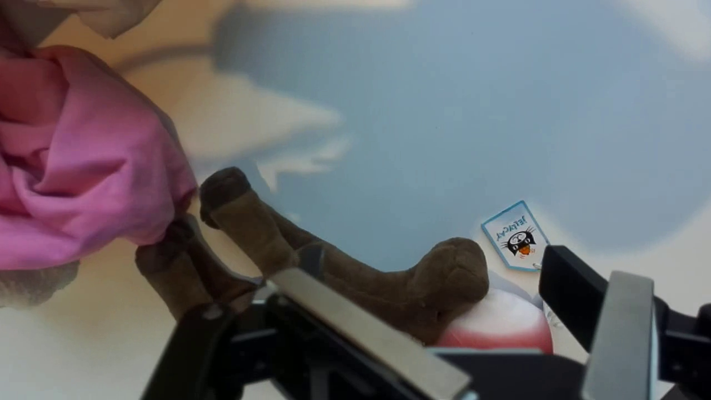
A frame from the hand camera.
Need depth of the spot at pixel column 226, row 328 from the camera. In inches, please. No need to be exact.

The camera is 4 in from the spot at pixel column 226, row 328.

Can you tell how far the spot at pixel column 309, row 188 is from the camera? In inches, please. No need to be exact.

Somewhere near 11 in.

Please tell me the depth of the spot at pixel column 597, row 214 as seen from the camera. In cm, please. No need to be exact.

28 cm.

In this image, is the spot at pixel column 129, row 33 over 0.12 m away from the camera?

yes

